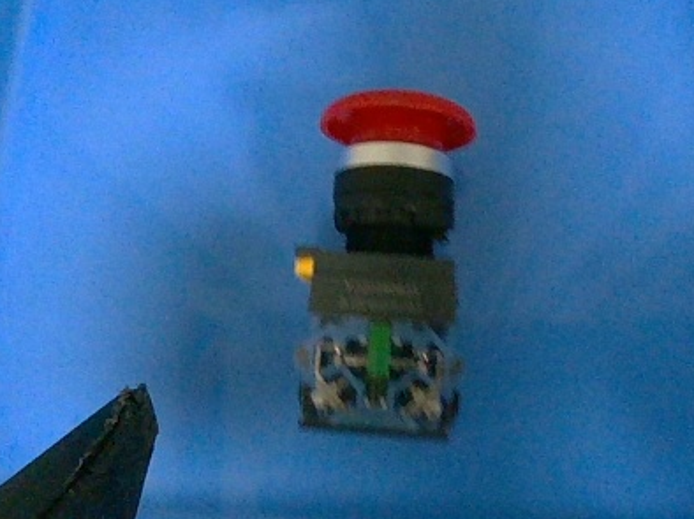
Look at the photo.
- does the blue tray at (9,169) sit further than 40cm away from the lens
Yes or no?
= No
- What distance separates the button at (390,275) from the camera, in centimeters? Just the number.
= 15.1
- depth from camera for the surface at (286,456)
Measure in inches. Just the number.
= 6.8
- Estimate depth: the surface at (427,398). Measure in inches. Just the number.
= 5.8
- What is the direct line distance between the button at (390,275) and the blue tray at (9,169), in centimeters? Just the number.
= 12.0
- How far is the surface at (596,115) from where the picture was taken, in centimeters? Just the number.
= 18.9
